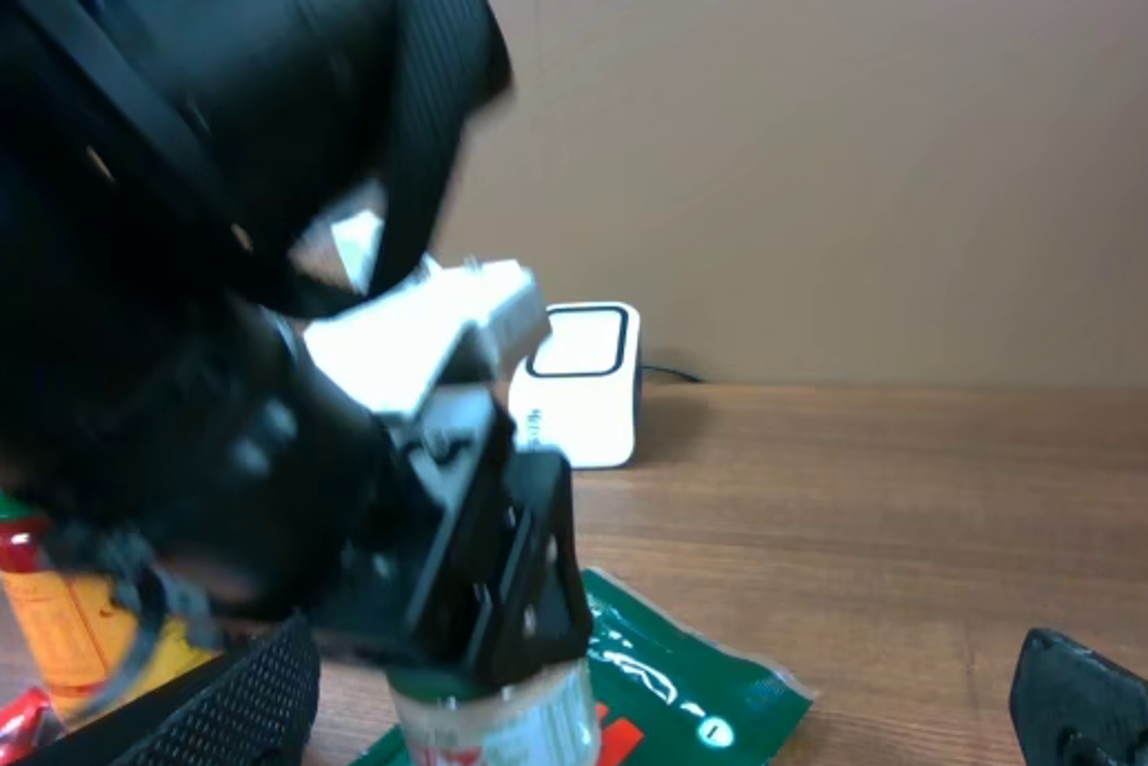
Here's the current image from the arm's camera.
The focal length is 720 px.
How wide must the gripper open to fit around the white barcode scanner?
It measures about 0.092 meters.
the depth at the white barcode scanner?
Looks like 0.509 meters.
what depth is the bottle at 78,631 at
Somewhere near 0.250 meters.
